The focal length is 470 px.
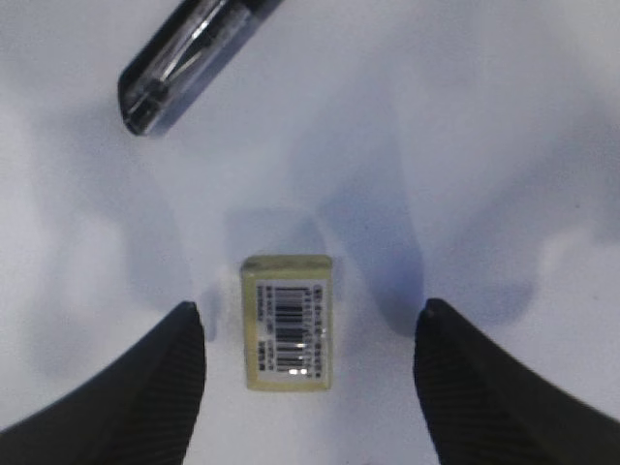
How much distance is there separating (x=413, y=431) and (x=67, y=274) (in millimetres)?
103

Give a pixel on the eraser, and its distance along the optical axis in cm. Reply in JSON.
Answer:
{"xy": [288, 323], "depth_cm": 11.4}

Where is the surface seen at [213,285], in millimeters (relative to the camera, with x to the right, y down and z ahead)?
(-26, 19, 126)

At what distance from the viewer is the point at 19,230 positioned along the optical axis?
0.13 metres

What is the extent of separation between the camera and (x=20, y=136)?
0.394 feet

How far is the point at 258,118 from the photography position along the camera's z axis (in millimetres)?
115

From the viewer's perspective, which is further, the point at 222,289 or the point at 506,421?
the point at 222,289

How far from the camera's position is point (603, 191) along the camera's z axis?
11.4 centimetres

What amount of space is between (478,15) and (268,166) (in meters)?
0.06

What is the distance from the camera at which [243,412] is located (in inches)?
5.29

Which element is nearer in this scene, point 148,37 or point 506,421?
point 506,421

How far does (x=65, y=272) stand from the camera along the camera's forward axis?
12.8cm

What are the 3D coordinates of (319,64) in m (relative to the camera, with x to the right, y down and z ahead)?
(0.002, -0.035, 0.111)

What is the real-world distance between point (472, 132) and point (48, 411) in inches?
3.95

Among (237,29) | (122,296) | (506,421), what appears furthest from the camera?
(122,296)

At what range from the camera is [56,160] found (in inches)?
4.76

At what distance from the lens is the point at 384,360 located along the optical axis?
0.419 ft

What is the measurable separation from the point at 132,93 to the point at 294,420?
9.6cm

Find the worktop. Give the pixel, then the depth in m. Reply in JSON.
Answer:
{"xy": [504, 145], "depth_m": 0.113}
